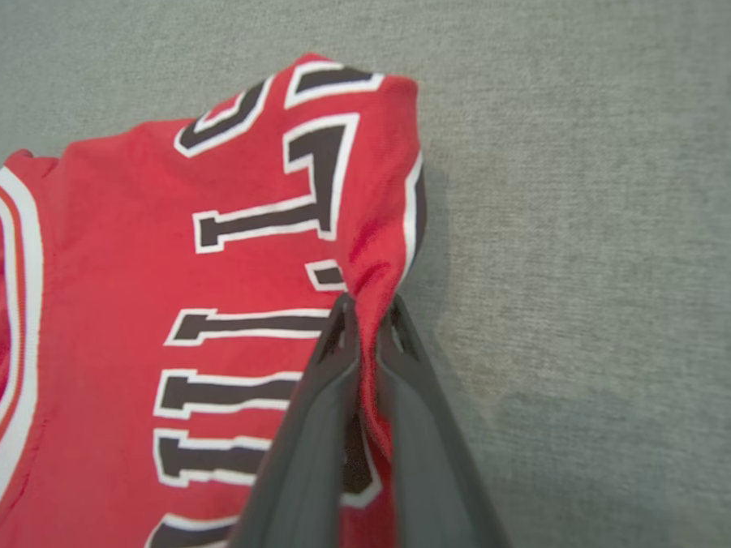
<question>Please tell me the depth of the point at column 506, row 134 as seen from the camera.</question>
<answer>0.128 m.</answer>
<question>Judging from the image, how far is the point at column 665, row 2 from the point at column 590, row 8?</question>
<answer>0.022 m.</answer>
<question>how far away is the point at column 474, row 331 from the camera in this shot</question>
<answer>0.118 m.</answer>
